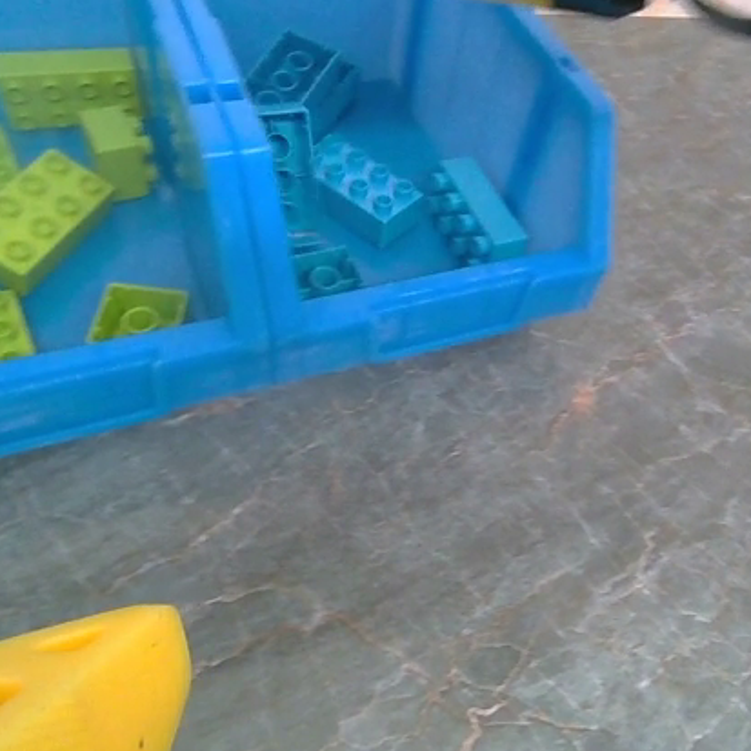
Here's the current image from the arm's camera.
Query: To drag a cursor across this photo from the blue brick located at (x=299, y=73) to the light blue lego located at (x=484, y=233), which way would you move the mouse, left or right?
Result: right
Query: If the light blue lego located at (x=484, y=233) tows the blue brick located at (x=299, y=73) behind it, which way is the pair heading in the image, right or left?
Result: right
